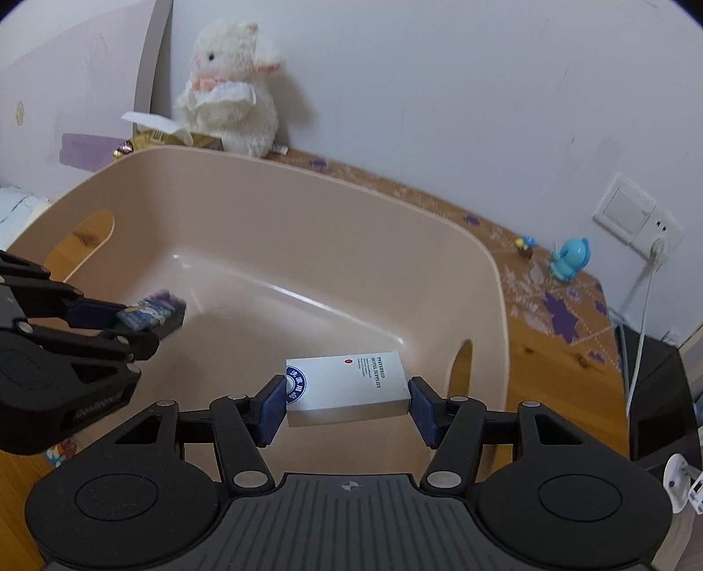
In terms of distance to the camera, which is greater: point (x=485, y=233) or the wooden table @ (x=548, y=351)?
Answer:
Point (x=485, y=233).
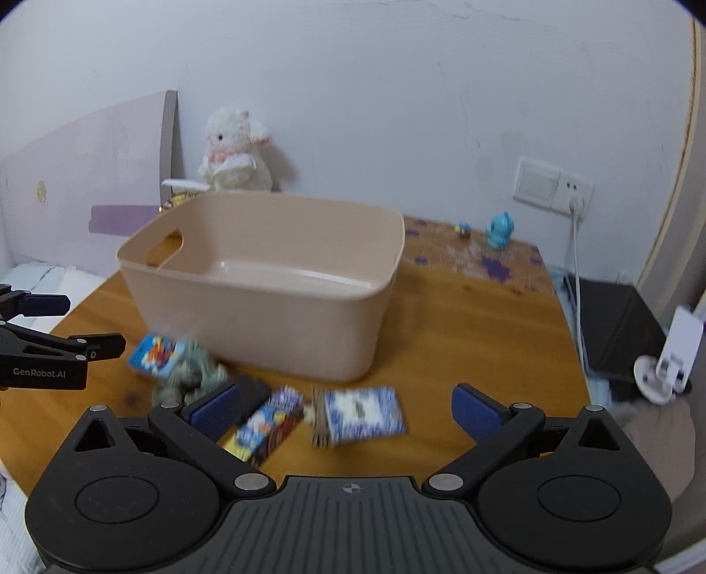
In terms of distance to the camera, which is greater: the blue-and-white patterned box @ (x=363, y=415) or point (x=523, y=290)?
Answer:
Point (x=523, y=290).
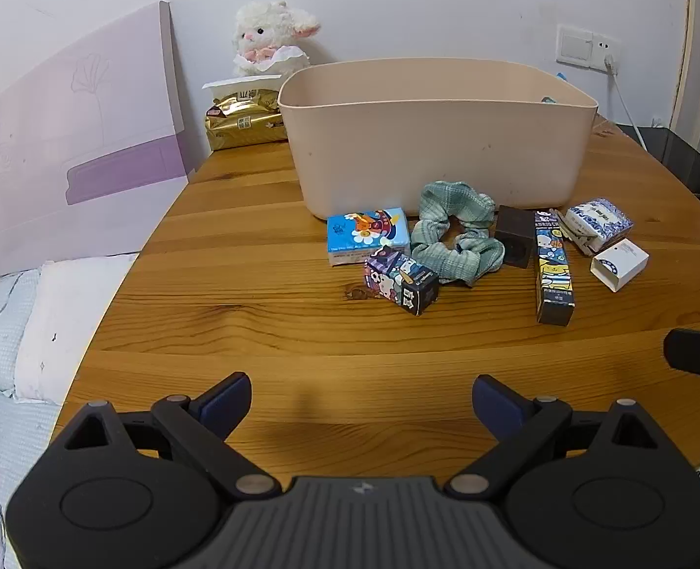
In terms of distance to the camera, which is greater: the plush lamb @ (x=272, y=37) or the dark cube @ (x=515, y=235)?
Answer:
The plush lamb.
